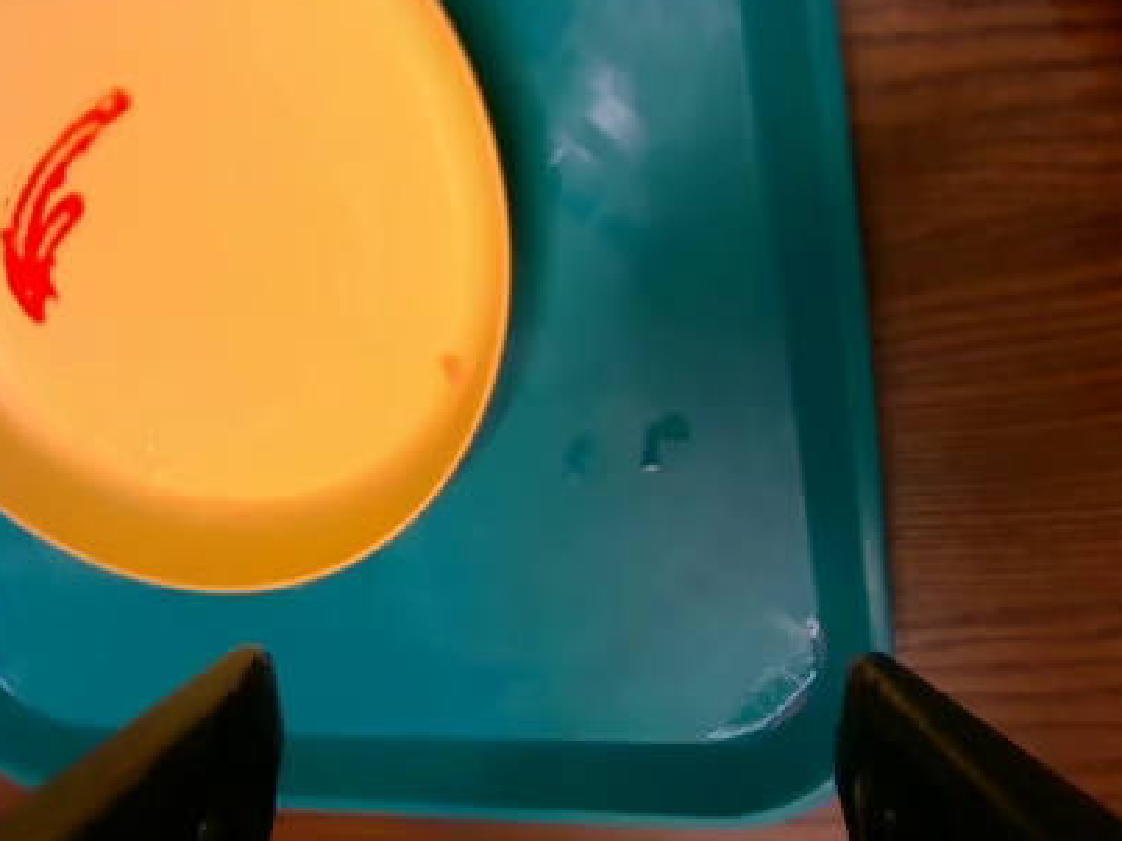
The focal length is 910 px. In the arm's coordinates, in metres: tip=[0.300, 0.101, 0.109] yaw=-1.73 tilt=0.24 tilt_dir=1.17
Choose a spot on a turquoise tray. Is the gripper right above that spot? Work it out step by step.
Turquoise tray: at (572, 664)
Spot straight below the gripper: (677, 344)
Error right in the image ≈ -0.022 m
Error up in the image ≈ -0.093 m
Image right, in the arm's axes = (cos(yaw), sin(yaw)) = (cos(-1.73), sin(-1.73)) = (-0.159, -0.987)
Image up, in the arm's axes = (-sin(yaw), cos(yaw)) = (0.987, -0.159)
Move = error right · image right + error up · image up = -0.022 · (-0.159, -0.987) + (-0.093) · (0.987, -0.159) = (-0.088, 0.037) m
Goal = tip + move = (0.300, 0.101) + (-0.088, 0.037) = (0.212, 0.138) m
Length of the move = √((-0.088)² + 0.037²) = 0.095 m
Lined up (within 0.02 m)? 0.095 ≥ 0.02, so no
